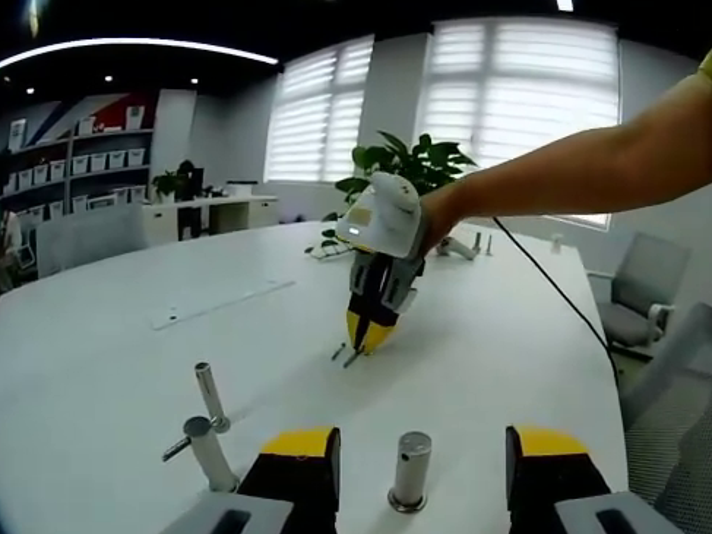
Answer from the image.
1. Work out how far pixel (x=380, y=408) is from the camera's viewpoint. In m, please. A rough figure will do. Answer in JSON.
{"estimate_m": 0.27}
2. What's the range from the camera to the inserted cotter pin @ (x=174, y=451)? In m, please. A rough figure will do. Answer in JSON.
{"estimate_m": 0.13}
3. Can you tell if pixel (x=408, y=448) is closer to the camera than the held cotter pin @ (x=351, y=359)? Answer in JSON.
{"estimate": true}
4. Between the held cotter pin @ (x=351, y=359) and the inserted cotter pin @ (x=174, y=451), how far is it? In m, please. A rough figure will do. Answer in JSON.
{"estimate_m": 0.24}
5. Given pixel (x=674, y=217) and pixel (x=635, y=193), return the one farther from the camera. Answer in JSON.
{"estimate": "pixel (x=674, y=217)"}
